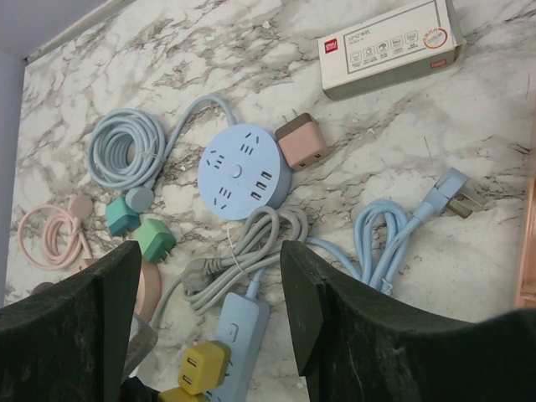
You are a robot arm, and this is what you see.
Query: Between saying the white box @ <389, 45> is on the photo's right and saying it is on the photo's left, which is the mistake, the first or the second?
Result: The second.
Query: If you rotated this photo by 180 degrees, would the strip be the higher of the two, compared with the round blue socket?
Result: Yes.
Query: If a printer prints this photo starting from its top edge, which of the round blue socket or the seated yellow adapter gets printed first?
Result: The round blue socket.
